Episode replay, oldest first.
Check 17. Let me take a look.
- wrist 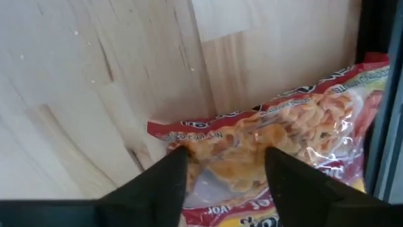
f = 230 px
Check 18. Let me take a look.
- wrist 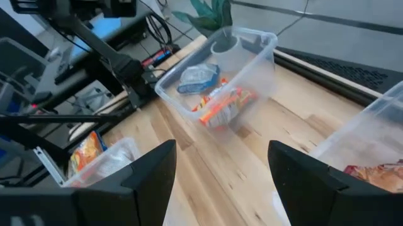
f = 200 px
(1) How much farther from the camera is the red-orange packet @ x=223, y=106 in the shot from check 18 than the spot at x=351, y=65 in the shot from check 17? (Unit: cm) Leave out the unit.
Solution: 29.3
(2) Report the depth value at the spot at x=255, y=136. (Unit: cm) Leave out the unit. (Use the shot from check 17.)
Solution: 9.7
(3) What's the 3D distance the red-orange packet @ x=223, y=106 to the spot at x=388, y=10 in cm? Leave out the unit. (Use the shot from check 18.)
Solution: 213.7
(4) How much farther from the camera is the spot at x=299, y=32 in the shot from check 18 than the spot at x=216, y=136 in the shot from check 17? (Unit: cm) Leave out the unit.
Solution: 189.2
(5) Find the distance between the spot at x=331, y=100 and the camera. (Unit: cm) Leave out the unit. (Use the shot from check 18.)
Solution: 44.0
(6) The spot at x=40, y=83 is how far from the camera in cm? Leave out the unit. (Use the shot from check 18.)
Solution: 117.3
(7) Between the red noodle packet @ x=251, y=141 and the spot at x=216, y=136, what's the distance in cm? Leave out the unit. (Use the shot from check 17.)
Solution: 1.6
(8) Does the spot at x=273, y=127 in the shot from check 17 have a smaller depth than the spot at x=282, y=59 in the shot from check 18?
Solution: yes
